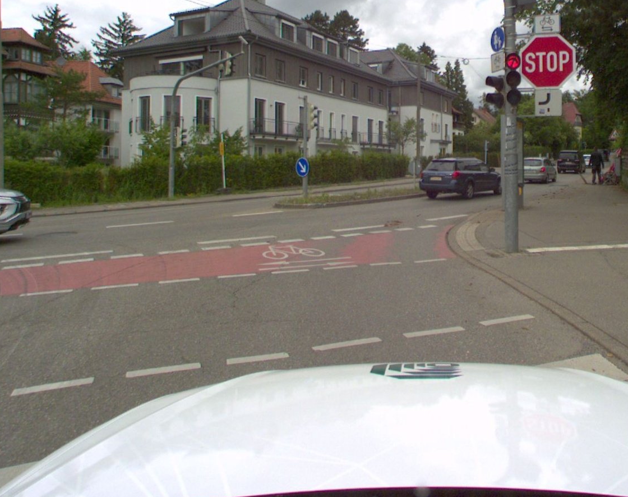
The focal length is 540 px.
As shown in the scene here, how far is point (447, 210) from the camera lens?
15369 mm

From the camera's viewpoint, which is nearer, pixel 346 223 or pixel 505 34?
pixel 505 34

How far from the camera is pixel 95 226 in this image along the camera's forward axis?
49.0ft

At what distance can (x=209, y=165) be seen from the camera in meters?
28.5

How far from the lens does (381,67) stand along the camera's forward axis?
59.1 meters

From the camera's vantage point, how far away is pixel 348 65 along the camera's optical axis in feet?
146

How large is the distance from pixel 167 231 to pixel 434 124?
53.3 metres

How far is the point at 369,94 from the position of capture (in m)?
49.5

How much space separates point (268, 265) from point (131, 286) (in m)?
1.86

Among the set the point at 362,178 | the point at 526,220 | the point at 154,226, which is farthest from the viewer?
the point at 362,178

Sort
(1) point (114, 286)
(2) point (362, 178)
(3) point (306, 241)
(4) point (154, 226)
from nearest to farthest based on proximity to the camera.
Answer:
(1) point (114, 286)
(3) point (306, 241)
(4) point (154, 226)
(2) point (362, 178)

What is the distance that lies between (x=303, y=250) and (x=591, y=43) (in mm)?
14664

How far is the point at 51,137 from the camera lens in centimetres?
3513

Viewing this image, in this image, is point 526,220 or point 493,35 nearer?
point 493,35

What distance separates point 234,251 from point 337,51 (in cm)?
3977

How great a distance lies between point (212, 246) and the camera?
10.1 meters

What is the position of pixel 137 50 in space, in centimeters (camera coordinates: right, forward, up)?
(-1247, 4034, 1421)

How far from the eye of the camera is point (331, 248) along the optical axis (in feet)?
31.4

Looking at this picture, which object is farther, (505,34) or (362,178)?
(362,178)

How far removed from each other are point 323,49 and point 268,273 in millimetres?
39775

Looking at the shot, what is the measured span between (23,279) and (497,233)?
7.81m

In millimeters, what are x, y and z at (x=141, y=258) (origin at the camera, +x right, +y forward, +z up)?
(-2616, 9298, -95)

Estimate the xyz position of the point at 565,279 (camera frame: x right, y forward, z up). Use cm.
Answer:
(312, 644, -40)
